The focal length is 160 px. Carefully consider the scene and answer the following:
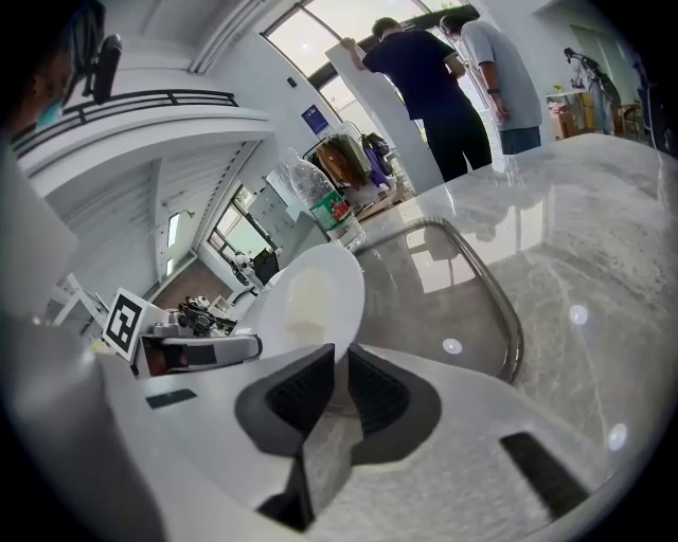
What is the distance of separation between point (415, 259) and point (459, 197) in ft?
0.55

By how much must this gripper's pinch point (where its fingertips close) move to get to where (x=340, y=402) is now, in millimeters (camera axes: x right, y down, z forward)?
(6, 67, 7)

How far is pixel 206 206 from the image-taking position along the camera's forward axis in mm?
3357

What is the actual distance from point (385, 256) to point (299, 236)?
9.527 feet

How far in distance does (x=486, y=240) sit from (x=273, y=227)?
342.0 cm

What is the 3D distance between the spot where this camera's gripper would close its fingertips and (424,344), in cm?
7.6

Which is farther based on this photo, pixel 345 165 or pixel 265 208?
pixel 265 208

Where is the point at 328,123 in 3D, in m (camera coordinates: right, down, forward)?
(-0.205, -2.315, 2.103)

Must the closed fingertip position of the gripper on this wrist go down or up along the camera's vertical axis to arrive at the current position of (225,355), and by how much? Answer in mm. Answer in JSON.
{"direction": "down", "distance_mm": 41}

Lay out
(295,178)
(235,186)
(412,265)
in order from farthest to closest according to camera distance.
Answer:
(235,186)
(295,178)
(412,265)

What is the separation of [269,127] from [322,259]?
3.54 meters

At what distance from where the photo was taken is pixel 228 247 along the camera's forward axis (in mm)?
4505

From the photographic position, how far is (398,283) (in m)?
0.18

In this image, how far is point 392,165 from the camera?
2.25 m

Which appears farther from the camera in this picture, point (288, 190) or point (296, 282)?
point (288, 190)

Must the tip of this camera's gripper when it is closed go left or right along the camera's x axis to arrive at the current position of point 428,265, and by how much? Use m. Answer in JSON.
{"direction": "right", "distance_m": 0.110}

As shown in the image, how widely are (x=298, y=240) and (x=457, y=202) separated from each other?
3.00 m

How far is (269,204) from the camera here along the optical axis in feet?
9.23

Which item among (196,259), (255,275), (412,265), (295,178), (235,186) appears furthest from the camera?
(196,259)

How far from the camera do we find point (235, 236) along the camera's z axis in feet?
13.95

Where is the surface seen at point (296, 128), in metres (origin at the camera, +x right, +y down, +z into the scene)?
(-0.789, -2.371, 2.226)

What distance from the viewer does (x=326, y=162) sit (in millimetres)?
2096

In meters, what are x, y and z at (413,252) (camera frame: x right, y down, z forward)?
(0.099, -0.017, 0.207)

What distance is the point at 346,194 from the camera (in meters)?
2.52

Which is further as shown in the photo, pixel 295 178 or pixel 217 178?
pixel 217 178

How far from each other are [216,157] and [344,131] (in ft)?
7.72

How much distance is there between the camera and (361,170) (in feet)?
7.31
